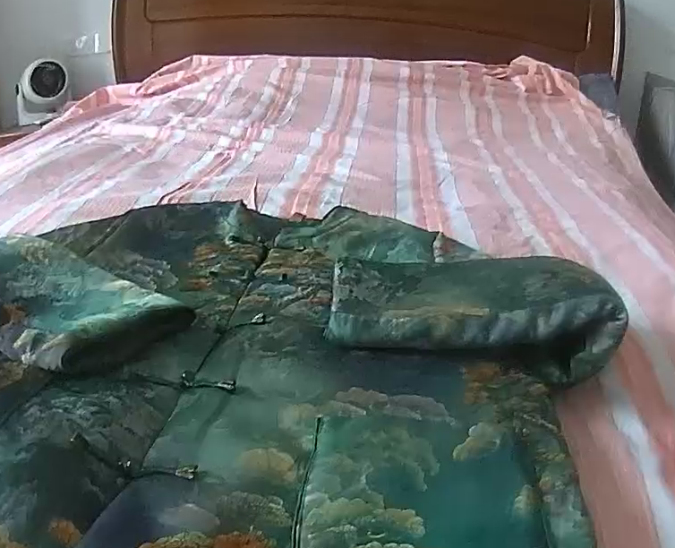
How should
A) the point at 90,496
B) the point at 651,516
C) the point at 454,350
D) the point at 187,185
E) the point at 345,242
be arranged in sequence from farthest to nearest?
the point at 187,185 > the point at 345,242 > the point at 454,350 > the point at 651,516 > the point at 90,496

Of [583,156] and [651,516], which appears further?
[583,156]

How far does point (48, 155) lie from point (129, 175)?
0.806 feet

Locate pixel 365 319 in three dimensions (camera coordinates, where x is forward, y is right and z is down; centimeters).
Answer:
(42.7, 2.2, 3.5)

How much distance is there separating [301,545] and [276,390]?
0.133m

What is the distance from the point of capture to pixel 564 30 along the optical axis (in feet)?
5.408

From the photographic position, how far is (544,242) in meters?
0.749

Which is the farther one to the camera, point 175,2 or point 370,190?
point 175,2

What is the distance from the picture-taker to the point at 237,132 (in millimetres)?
1190

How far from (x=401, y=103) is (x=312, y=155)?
551mm

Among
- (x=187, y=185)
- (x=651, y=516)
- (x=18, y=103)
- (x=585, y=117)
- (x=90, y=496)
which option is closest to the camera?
(x=90, y=496)

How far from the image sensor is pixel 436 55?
1.719 metres

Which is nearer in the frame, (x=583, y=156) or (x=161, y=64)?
(x=583, y=156)

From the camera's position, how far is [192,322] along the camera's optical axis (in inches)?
17.98

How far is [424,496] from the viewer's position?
0.942 feet

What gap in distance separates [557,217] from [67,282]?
727mm

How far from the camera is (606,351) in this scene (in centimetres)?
38.9

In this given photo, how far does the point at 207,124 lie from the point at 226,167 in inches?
14.45

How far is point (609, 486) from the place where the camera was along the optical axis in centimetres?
33.5

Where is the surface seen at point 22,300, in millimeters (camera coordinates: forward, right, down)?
(423, -271, 10)

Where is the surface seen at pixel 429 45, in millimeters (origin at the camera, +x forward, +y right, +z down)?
(1710, 304, -777)

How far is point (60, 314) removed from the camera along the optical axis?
16.19 inches

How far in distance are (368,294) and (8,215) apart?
0.590 meters
